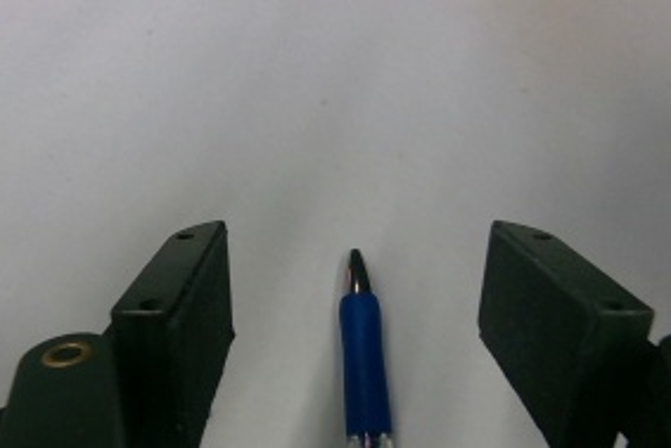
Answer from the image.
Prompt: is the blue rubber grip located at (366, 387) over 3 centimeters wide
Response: No.

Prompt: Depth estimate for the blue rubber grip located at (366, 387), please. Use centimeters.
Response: Roughly 13.3 centimeters.

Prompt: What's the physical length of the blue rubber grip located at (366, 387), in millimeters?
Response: Roughly 37 millimeters.

